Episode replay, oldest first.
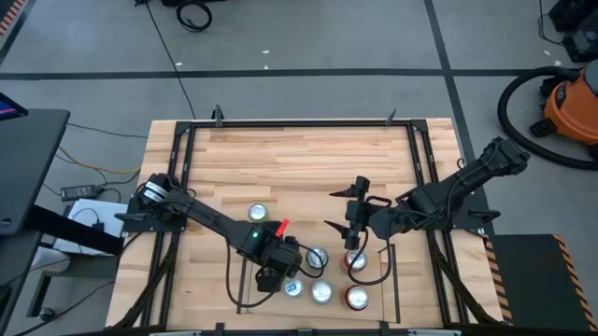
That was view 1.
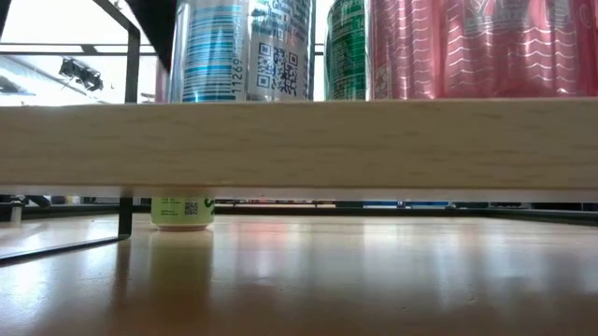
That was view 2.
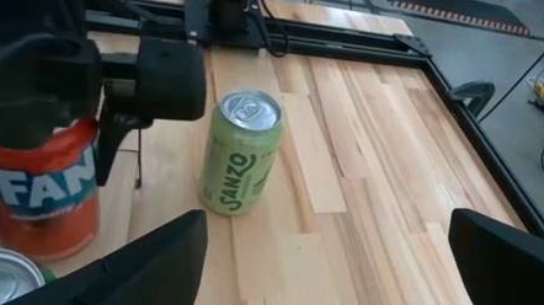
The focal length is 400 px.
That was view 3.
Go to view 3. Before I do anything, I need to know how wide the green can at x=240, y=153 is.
6.2 cm
